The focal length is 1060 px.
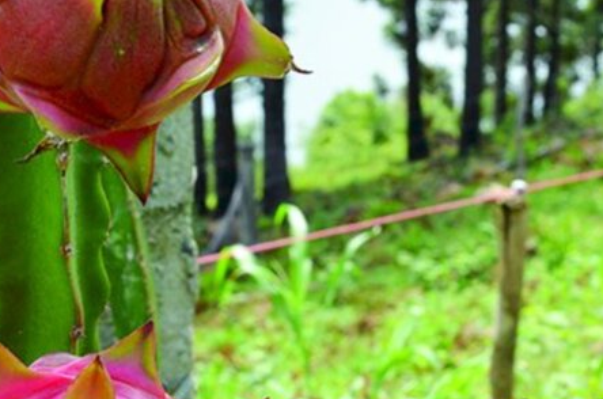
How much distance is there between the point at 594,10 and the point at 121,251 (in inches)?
907

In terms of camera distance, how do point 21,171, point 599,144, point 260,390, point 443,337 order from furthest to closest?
1. point 599,144
2. point 443,337
3. point 260,390
4. point 21,171

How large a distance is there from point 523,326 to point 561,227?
1.88 metres

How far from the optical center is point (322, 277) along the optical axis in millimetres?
6905

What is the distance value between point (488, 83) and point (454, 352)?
72.5 ft

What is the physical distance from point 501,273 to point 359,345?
276 cm

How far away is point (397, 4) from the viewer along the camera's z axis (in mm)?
19478

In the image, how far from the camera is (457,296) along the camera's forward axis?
18.5 ft

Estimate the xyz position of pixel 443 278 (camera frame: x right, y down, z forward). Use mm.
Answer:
(826, 462, 6128)

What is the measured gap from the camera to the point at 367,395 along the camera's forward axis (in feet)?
10.8

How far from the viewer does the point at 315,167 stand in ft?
70.4

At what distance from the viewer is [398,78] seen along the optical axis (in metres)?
29.5

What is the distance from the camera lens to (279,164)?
1085 centimetres

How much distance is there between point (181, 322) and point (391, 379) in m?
2.79

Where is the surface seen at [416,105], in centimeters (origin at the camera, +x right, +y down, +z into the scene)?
(156, -128, 1430)

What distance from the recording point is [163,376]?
4.59ft

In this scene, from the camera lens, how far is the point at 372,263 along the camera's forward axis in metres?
7.25

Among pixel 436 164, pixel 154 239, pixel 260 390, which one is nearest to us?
pixel 154 239

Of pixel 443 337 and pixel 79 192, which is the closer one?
pixel 79 192

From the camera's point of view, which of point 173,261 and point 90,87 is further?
point 173,261

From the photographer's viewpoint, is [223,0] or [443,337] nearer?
[223,0]

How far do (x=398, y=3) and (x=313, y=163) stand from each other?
5753mm

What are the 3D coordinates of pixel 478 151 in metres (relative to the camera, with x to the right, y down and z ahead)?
(2.29, -0.62, 13.56)
